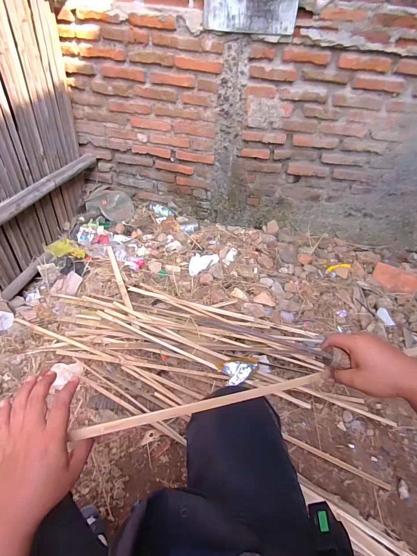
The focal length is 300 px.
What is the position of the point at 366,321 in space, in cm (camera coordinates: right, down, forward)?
(65.3, 17.9, 124.9)

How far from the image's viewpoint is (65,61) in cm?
138.0

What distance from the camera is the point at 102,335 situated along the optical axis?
1.108 m

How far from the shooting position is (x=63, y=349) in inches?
41.53

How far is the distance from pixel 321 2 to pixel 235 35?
0.336m

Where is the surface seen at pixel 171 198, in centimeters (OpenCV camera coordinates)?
(-20.7, -44.1, 169.6)

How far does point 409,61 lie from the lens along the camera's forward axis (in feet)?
4.019

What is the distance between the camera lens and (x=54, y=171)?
139.7 cm

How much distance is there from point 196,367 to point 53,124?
1211 millimetres

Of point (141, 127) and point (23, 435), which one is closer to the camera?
point (23, 435)

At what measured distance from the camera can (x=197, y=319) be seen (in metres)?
1.157

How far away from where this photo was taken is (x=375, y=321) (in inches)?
48.94

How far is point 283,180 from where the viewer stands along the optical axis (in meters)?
1.588

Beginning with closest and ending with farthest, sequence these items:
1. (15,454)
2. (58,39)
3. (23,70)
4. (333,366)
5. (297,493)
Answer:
(15,454) → (333,366) → (297,493) → (23,70) → (58,39)

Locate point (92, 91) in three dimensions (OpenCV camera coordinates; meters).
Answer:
(-0.559, -0.898, 1.474)

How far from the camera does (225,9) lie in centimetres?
117.4

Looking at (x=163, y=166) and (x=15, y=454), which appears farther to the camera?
(x=163, y=166)

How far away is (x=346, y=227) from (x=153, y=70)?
1.245 metres

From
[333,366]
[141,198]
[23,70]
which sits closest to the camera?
[333,366]

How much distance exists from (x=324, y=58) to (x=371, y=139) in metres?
0.419

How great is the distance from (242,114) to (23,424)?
1447 millimetres

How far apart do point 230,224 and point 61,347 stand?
107.2 cm

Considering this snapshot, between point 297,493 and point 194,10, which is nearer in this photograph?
point 297,493
